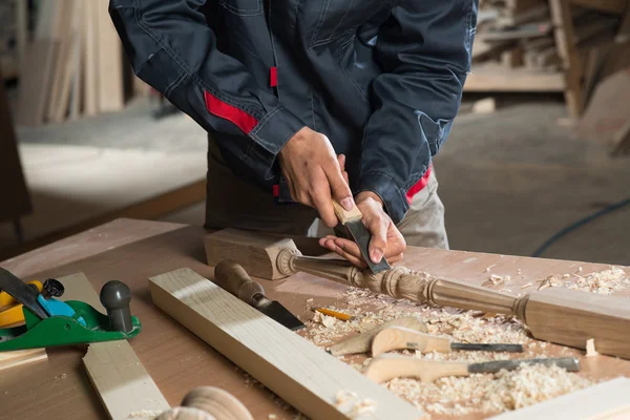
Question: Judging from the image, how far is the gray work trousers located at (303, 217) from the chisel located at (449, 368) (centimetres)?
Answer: Approximately 76.3cm

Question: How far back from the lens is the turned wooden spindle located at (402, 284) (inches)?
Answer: Approximately 60.4in

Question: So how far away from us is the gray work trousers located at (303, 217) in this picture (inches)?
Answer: Approximately 80.4in

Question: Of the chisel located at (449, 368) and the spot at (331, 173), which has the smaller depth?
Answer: The chisel located at (449, 368)

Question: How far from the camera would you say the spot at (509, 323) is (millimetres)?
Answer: Approximately 1455mm

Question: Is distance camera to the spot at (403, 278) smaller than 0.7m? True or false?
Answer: False

